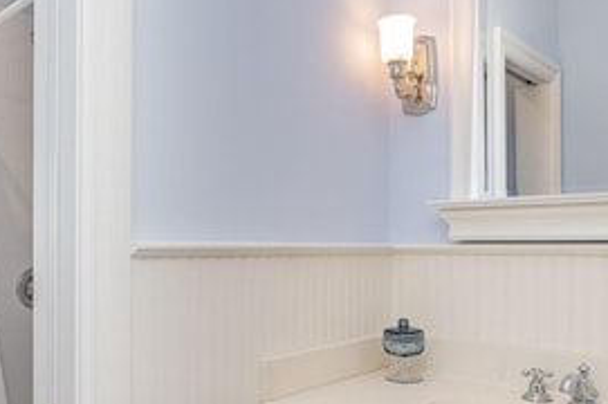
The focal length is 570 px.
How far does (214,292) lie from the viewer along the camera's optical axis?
3.77 ft

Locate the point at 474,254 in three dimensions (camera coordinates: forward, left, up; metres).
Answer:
(1.55, -0.45, -0.15)

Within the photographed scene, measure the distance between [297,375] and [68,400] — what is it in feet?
1.76

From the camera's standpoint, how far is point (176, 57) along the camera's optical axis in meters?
1.15

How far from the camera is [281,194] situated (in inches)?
53.5

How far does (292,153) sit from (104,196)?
0.54m

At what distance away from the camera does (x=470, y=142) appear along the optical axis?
1570 millimetres

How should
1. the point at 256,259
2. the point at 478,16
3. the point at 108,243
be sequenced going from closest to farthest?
the point at 108,243 < the point at 256,259 < the point at 478,16

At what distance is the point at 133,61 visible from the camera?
1064 mm

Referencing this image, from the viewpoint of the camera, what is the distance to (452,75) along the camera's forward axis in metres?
1.62

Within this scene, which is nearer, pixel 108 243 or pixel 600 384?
pixel 108 243

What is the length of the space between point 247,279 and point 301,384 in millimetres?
306

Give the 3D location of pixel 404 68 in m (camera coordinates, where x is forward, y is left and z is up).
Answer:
(1.62, -0.27, 0.36)

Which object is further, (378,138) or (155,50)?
(378,138)

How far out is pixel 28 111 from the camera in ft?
7.27

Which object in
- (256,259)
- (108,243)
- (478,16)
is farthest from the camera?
(478,16)

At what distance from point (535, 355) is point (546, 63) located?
748 millimetres

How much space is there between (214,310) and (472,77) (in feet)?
3.12

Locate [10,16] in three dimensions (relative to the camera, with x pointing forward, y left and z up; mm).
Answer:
(1704, 883, 543)

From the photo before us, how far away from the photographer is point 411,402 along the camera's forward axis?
1.28 meters

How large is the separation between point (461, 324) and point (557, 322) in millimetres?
244

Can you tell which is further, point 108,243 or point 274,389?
point 274,389

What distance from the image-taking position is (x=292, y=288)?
133cm
